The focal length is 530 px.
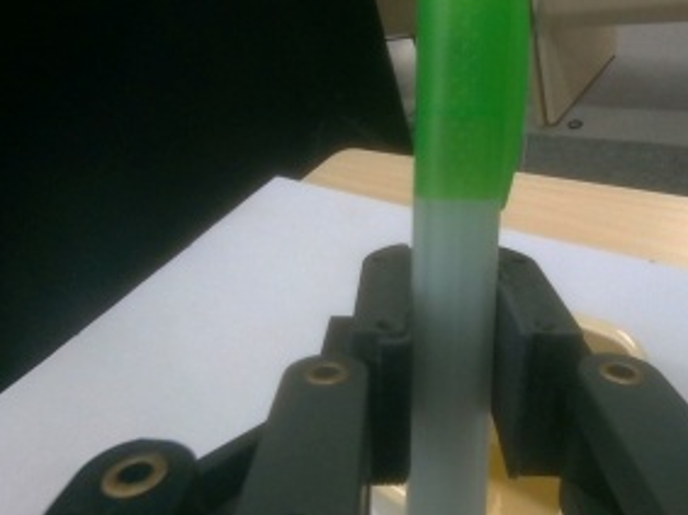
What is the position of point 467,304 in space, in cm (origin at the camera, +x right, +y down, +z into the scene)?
(2.0, 0.7, 8.2)

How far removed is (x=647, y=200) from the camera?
1.273 feet

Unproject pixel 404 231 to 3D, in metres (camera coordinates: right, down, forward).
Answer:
(0.051, -0.021, 0.433)

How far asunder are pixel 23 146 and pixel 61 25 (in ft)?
0.66

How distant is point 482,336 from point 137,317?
0.44m

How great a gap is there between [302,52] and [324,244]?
839mm

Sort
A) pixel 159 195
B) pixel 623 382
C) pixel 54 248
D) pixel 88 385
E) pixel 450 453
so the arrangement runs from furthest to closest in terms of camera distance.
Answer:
pixel 159 195 → pixel 54 248 → pixel 88 385 → pixel 450 453 → pixel 623 382

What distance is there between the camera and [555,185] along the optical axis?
17.32 inches

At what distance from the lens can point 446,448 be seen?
0.09 metres

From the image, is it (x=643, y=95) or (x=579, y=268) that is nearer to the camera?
(x=579, y=268)

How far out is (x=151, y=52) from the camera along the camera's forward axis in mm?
967

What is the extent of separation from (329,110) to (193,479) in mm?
1256

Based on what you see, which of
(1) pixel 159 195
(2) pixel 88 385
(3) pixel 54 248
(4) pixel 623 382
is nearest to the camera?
(4) pixel 623 382

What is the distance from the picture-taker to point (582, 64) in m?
1.71

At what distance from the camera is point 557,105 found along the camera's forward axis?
65.64 inches

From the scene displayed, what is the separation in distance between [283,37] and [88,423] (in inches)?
37.08

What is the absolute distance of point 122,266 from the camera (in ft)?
3.23

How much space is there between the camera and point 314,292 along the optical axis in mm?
416

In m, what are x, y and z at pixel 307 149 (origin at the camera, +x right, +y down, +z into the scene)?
(-0.081, -0.252, 1.243)

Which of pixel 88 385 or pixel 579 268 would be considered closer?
pixel 579 268

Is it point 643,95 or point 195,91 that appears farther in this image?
point 643,95

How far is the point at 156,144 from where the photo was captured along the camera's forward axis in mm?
990

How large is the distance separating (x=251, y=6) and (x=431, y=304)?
3.712 feet
